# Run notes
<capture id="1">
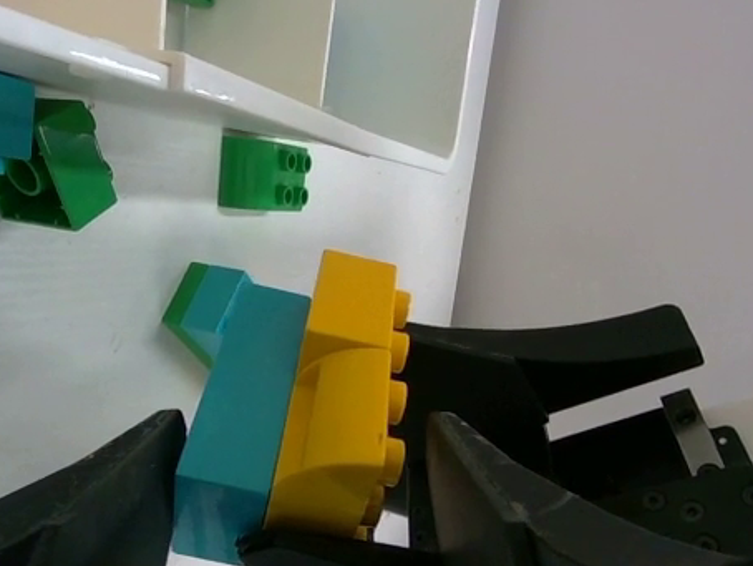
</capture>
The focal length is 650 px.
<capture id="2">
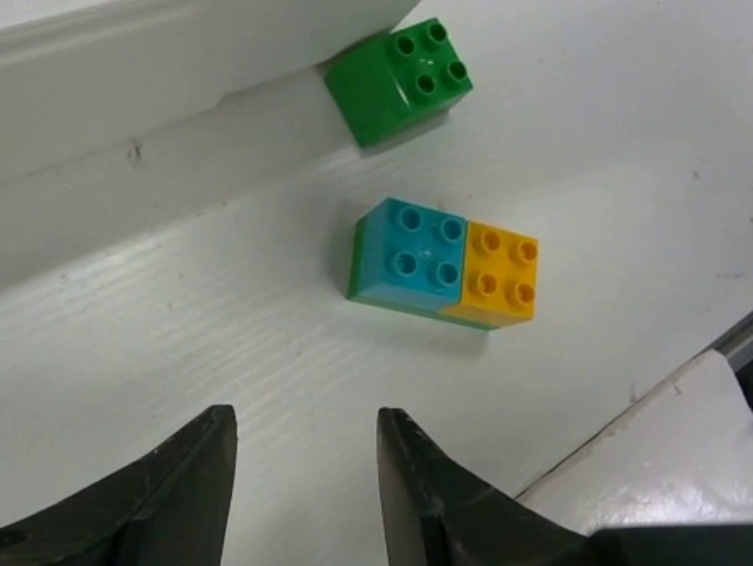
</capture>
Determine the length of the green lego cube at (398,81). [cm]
It comes to about 5.0 centimeters.

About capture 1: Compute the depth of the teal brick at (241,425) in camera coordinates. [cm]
Roughly 13.7 centimeters.

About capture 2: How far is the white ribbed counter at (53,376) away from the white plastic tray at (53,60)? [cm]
It comes to 9.8 centimeters.

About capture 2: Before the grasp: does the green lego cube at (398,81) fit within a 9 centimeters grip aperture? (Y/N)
Y

